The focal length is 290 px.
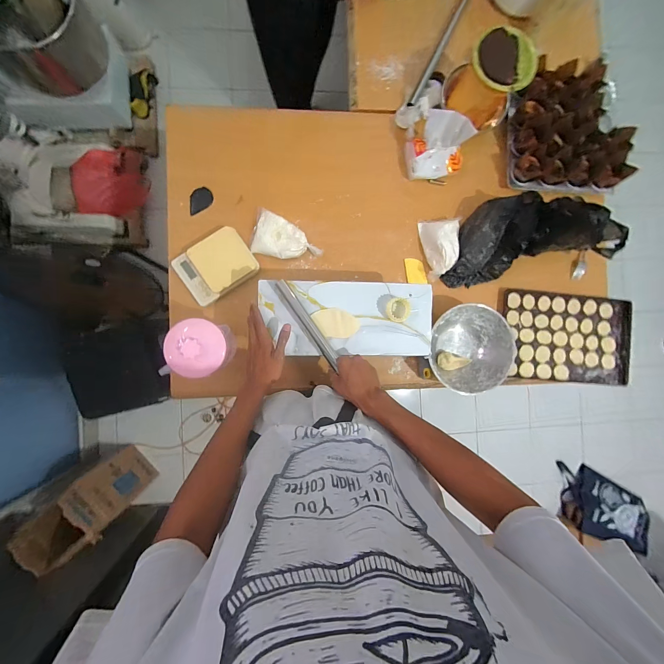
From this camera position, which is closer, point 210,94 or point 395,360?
point 395,360

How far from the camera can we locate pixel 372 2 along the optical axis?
759mm

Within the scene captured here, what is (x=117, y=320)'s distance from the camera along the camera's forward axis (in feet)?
3.726

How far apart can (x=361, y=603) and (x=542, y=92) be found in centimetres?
107.3

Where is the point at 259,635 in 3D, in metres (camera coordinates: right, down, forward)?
(-0.046, 0.193, 0.188)

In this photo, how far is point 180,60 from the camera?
1.532 metres

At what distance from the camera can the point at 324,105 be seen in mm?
1331

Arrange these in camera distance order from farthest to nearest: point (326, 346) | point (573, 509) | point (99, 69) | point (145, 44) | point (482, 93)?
point (573, 509) > point (145, 44) > point (99, 69) > point (482, 93) > point (326, 346)

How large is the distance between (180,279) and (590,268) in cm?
108.2

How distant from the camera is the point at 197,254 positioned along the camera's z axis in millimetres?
716

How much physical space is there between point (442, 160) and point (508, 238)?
25.5 cm

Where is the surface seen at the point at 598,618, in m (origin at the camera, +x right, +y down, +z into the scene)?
(0.212, 0.227, 0.234)

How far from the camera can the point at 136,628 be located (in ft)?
0.762

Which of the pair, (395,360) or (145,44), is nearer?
(395,360)

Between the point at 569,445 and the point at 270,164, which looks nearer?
the point at 270,164

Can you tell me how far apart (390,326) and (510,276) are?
0.396 m

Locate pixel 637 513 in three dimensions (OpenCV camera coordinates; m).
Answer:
(1.606, 0.954, 1.552)

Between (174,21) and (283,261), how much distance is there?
1.594 meters

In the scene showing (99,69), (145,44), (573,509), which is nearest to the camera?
(99,69)

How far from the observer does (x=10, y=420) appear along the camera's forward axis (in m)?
1.028

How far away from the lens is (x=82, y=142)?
4.406 feet

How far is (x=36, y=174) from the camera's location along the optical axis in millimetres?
1246

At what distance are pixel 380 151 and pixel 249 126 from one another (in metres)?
0.354
